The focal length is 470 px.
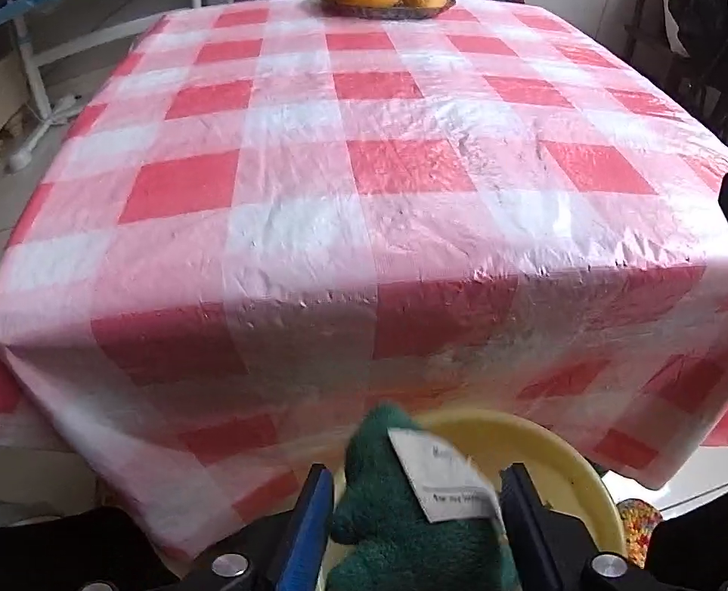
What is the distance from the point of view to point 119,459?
0.743ft

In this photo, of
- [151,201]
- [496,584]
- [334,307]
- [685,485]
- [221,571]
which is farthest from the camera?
[685,485]

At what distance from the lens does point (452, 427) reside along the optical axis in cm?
32.3

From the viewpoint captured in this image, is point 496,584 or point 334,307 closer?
point 496,584

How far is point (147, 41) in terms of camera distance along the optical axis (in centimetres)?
39.1

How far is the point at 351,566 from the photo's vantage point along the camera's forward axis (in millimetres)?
99

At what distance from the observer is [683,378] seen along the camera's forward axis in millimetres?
301

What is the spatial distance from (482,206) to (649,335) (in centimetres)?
13.7

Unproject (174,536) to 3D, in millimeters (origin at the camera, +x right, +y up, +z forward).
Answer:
(-147, -173, 295)

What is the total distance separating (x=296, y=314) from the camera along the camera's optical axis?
17.5 centimetres

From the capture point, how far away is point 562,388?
311 millimetres

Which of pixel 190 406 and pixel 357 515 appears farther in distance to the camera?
pixel 190 406

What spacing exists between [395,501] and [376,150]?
18.4 cm

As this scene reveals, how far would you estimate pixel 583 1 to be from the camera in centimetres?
116.6

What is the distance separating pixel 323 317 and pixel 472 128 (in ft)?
0.517

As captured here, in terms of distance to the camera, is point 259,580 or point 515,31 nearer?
point 259,580

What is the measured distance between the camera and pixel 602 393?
1.053 ft

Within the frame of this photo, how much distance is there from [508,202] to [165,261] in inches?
6.03

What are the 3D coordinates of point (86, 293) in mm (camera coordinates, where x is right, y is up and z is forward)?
(-114, 4, 167)

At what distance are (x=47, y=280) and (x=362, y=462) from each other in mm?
160

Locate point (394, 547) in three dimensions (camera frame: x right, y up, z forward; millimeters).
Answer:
(6, -59, 99)

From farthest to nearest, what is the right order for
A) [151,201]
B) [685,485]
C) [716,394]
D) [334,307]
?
[685,485]
[716,394]
[151,201]
[334,307]

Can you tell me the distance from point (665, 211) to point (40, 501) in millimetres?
761
